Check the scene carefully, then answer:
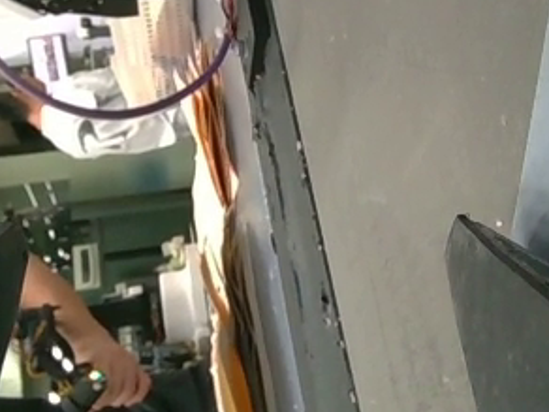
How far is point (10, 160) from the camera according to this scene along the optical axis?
5454mm

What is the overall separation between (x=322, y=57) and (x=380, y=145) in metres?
0.080

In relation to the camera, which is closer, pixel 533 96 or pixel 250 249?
pixel 533 96

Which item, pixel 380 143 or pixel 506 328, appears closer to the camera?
pixel 506 328

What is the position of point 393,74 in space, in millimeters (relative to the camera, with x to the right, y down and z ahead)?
(36, -40, 219)

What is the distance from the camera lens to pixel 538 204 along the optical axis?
14.3 cm

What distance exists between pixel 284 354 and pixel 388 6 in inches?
12.90

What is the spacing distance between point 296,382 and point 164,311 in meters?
0.697

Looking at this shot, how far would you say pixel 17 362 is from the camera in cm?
102.9

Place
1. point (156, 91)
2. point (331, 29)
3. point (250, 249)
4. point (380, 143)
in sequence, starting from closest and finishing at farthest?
1. point (380, 143)
2. point (331, 29)
3. point (250, 249)
4. point (156, 91)

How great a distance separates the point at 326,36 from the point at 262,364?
1.182ft

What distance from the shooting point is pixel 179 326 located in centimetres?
114.0

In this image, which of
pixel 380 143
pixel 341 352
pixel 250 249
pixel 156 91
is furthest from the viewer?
pixel 156 91

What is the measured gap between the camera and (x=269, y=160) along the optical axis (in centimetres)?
46.1

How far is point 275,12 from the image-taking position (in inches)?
15.90

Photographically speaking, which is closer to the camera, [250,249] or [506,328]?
[506,328]

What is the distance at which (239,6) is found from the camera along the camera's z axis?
47.1 cm

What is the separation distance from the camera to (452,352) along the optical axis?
206mm

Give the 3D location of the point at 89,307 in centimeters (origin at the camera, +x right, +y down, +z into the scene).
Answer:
(-28.9, 15.6, 116.0)

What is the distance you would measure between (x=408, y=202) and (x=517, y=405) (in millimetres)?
111

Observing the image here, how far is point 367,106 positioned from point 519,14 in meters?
0.114

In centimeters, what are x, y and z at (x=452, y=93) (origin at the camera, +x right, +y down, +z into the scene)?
(4.3, -2.7, 17.8)

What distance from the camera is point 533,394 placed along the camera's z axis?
111 mm
